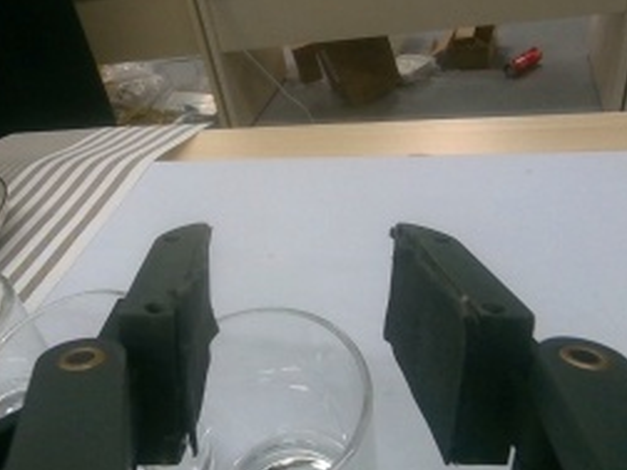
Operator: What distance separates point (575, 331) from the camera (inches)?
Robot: 10.6 in
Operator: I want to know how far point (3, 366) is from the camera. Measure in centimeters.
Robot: 19.9 cm
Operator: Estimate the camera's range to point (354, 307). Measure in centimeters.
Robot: 30.4 cm
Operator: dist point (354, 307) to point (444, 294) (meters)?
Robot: 0.226 m
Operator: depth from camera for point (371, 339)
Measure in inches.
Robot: 11.2 in
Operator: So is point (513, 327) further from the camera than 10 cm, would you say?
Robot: no
